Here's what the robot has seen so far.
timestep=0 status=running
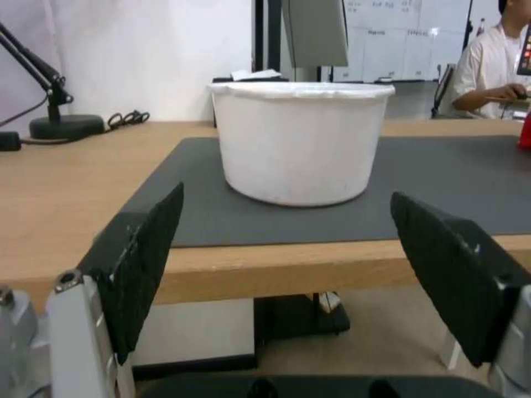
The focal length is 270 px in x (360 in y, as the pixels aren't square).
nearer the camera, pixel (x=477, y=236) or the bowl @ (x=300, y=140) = pixel (x=477, y=236)
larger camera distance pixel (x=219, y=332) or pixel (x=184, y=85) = pixel (x=219, y=332)
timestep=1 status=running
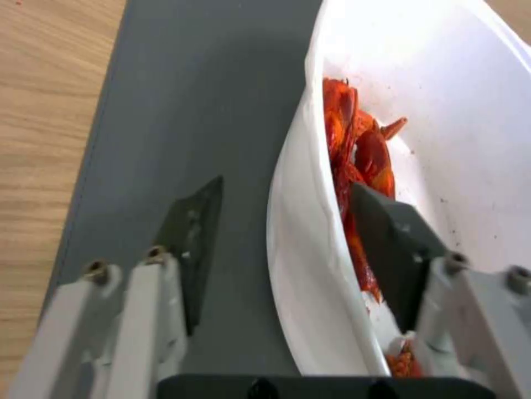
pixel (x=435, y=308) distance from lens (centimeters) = 8
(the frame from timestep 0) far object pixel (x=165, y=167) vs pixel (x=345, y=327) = pixel (x=345, y=327)
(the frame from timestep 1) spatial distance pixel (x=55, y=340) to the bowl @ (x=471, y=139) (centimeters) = 26
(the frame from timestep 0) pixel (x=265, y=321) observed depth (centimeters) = 124
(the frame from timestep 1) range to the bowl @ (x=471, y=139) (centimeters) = 20
